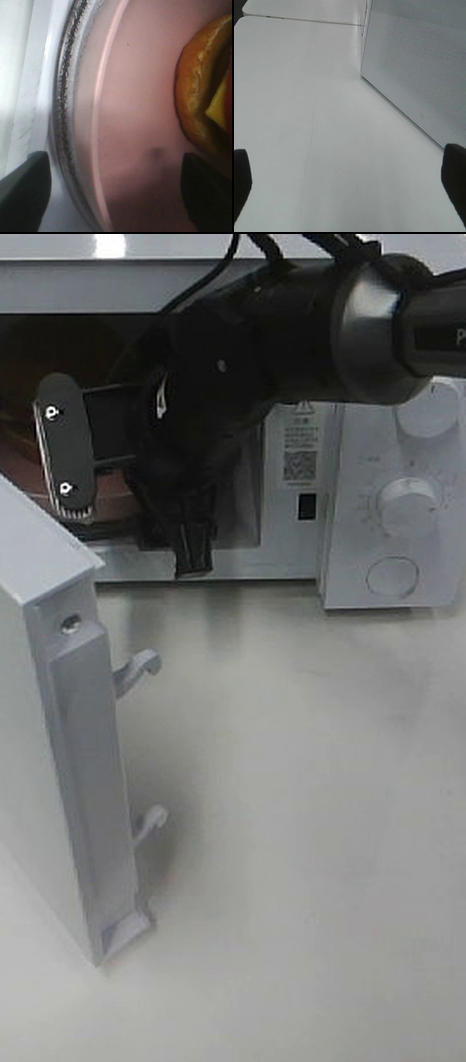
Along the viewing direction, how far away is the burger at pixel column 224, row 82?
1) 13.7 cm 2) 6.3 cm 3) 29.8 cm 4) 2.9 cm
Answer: 1) 13.7 cm
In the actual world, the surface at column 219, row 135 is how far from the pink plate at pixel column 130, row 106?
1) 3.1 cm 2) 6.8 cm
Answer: 2) 6.8 cm
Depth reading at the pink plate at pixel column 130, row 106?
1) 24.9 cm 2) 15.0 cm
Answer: 2) 15.0 cm
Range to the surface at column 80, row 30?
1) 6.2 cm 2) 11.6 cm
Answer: 2) 11.6 cm
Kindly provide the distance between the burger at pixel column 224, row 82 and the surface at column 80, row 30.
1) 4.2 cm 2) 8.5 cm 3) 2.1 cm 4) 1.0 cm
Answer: 2) 8.5 cm
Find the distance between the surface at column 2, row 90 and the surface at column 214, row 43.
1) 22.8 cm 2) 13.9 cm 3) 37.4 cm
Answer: 2) 13.9 cm
